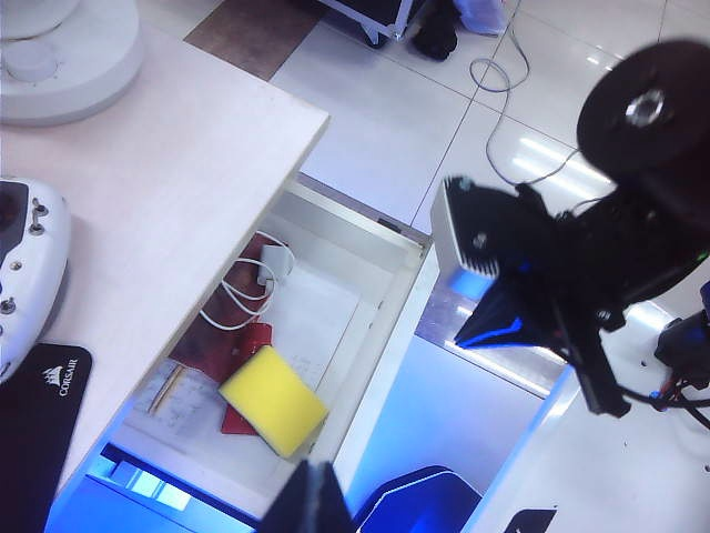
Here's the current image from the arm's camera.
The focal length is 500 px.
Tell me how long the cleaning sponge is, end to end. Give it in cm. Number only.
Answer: 10.9
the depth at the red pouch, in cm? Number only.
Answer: 58.6
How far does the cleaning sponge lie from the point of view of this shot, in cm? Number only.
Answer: 53.7
